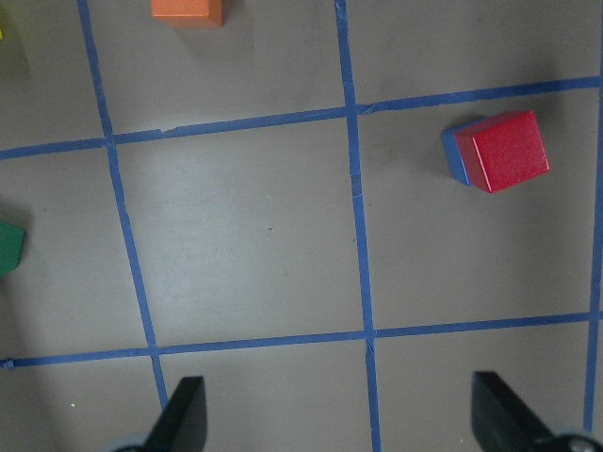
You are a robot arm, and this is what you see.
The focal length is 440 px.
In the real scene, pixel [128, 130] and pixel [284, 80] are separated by 17 centimeters, point to point.
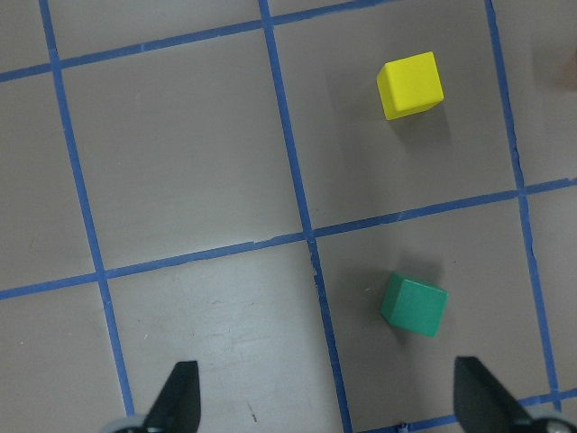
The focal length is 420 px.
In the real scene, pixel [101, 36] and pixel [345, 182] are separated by 31 centimeters, point to point.
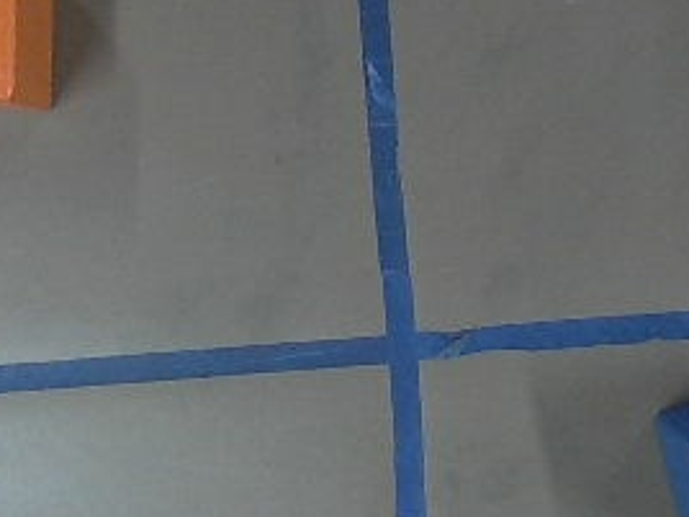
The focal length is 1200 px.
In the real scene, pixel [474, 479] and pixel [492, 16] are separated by 16 centimeters, point to point.
